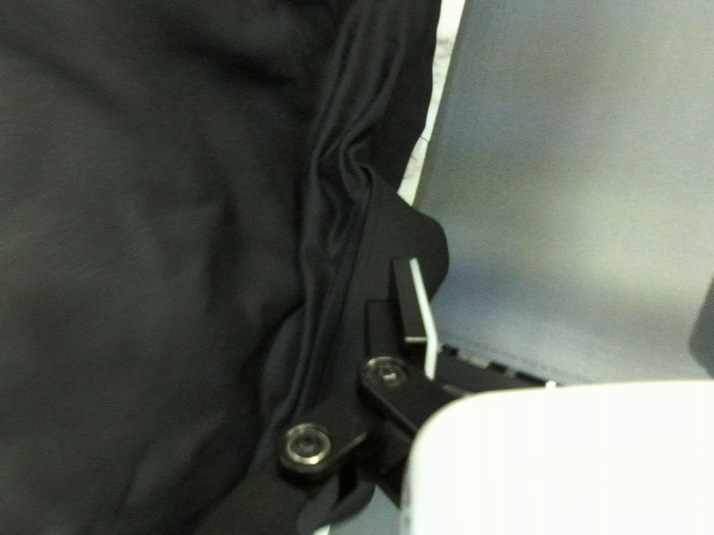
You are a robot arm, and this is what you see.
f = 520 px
Which lies at the greater depth: the point at (x=567, y=441) or the point at (x=517, y=286)?
The point at (x=517, y=286).

Checking: how far is the point at (x=513, y=60) from my camera right now (centimetres)? A rough figure will do.
Roughly 35 centimetres.

What's the spatial distance between the point at (x=228, y=291) and the point at (x=679, y=88) (centimetres)? A rough figure will do.
Roughly 27 centimetres.

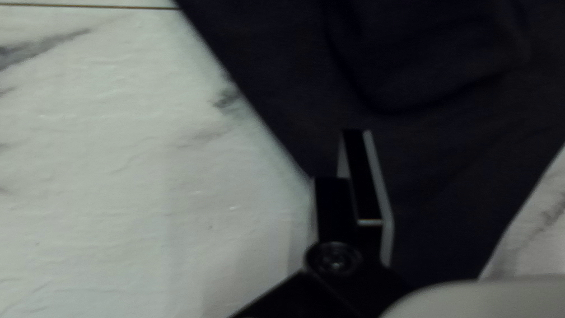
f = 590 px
Which lies at the greater depth: the point at (x=423, y=232) or the point at (x=471, y=304)?
The point at (x=423, y=232).

Checking: how far is the point at (x=79, y=55) from my camera right now (centimetres)? A rough figure will do.
Roughly 17 centimetres.

What's the spatial distance between the point at (x=162, y=40) and the point at (x=423, y=232) (centimetres)? A rough figure will do.
Roughly 12 centimetres.

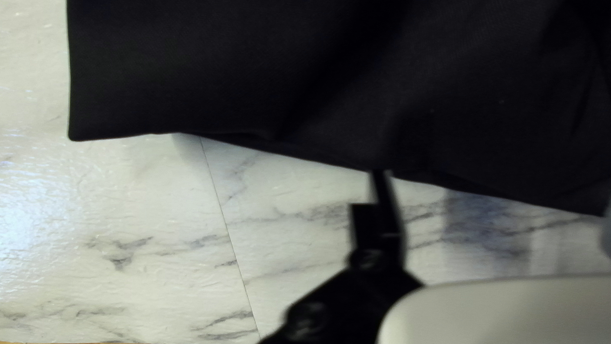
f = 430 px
Which lies at the greater depth: the point at (x=99, y=259) or the point at (x=485, y=110)?
The point at (x=99, y=259).

Checking: how far is the point at (x=15, y=152) from my camera right now (centimetres)? A rough figure will do.
Roughly 25 centimetres.

What's the spatial distance between the point at (x=99, y=259) and the point at (x=481, y=253) (centimetres)? A rough figure will do.
Roughly 22 centimetres.

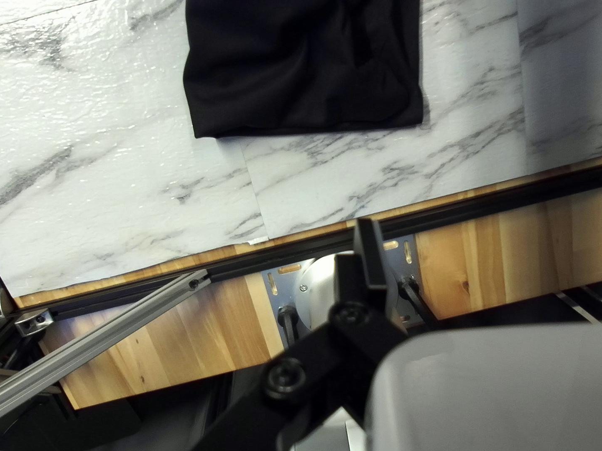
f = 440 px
Which lies at the greater depth: the point at (x=387, y=383) or the point at (x=26, y=252)?
The point at (x=26, y=252).

Checking: how far is the point at (x=312, y=302) from my camera right now (centimetres)? A rough figure will do.
Roughly 51 centimetres.

What's the spatial distance between the point at (x=312, y=302) and the point at (x=369, y=340) (centimetres)? A rough figure will do.
Roughly 42 centimetres.

